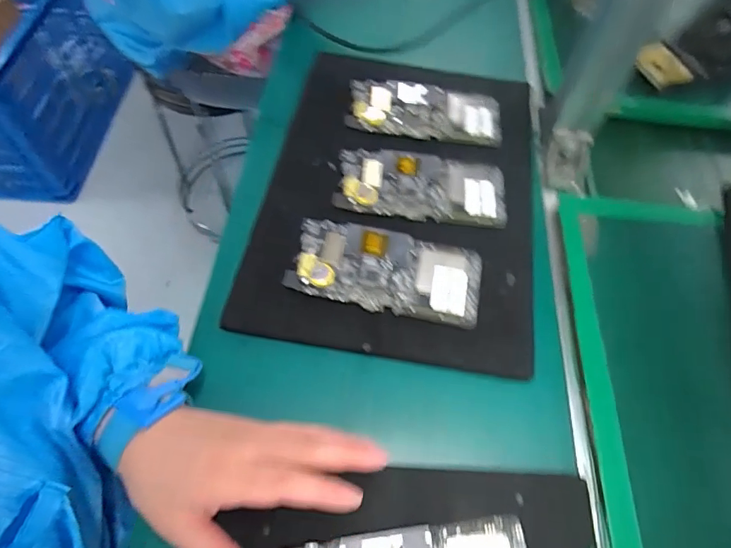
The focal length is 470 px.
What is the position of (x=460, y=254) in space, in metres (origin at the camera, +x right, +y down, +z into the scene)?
(0.083, -0.017, 0.405)

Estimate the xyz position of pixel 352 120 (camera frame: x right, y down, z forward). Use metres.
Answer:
(-0.012, -0.155, 0.477)

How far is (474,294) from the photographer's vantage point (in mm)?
392

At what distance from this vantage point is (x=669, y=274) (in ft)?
1.341

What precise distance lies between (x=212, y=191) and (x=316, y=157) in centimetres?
88.9

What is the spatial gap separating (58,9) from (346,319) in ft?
5.378

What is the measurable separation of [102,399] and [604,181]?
529 mm

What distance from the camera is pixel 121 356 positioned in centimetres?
31.7

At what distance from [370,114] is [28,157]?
1.015 m

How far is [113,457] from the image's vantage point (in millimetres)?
295

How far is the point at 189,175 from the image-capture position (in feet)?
4.104

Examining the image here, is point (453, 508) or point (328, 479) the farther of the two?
point (453, 508)

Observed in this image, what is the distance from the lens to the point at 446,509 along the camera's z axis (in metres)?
0.310

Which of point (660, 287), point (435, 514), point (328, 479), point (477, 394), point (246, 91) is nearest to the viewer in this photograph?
point (328, 479)

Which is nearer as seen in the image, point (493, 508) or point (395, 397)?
point (493, 508)

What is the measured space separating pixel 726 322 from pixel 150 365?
1.524ft

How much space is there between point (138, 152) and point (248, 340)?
1.034 m

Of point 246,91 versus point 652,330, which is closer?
point 652,330

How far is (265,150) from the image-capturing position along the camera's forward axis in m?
0.487

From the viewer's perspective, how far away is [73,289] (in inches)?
14.68

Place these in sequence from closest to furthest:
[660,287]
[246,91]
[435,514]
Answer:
1. [435,514]
2. [660,287]
3. [246,91]

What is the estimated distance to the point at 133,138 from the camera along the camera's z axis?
1.197 m

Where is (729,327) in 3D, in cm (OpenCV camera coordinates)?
(31.3, 4.6, 39.3)
